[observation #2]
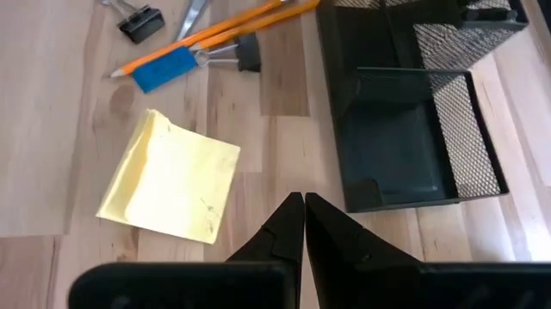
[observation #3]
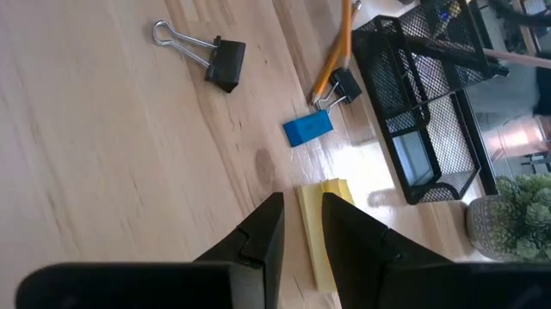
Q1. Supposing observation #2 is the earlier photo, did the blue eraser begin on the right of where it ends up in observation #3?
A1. no

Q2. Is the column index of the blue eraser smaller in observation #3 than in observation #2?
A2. no

